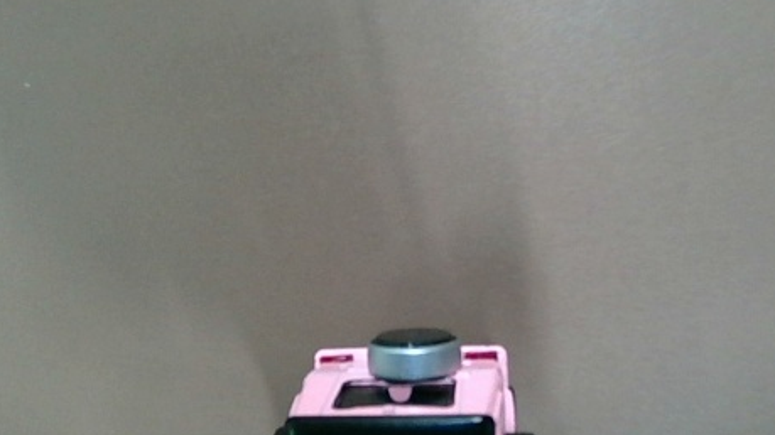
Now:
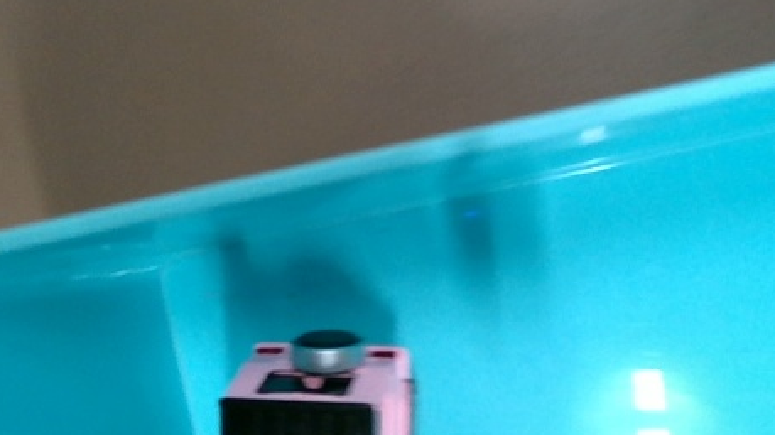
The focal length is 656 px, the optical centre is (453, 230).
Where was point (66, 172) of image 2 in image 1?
out of view
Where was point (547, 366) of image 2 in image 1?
out of view
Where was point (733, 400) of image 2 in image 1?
out of view
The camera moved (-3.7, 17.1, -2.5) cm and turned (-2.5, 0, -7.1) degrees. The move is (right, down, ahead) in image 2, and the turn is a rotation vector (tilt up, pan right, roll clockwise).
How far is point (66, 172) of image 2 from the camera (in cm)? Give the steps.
In image 1: out of view, so can't triangulate
Estimated depth ~ 22.3 cm
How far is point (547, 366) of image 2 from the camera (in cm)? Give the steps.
In image 1: out of view, so can't triangulate
Estimated depth ~ 21.6 cm
